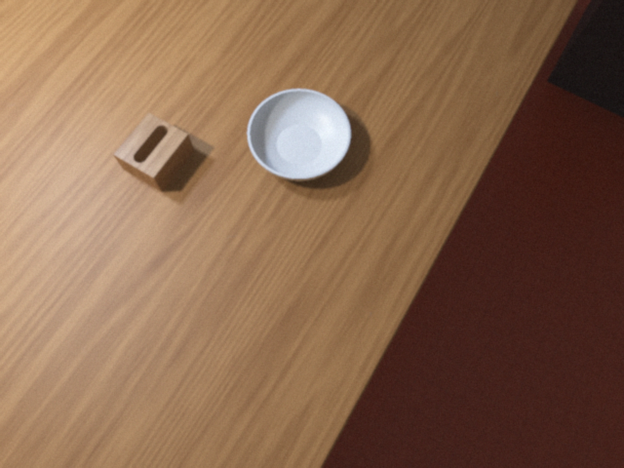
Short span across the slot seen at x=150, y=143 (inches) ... 0.6 inches
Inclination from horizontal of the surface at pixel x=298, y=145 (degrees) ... 0°
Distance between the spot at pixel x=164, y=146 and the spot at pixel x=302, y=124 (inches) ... 6.4 inches
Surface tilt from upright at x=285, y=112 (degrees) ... 59°
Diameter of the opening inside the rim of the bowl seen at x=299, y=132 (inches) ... 4.3 inches
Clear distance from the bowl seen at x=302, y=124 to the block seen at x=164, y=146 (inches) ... 2.5 inches
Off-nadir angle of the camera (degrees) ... 20°
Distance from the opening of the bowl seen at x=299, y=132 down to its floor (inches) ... 1.0 inches
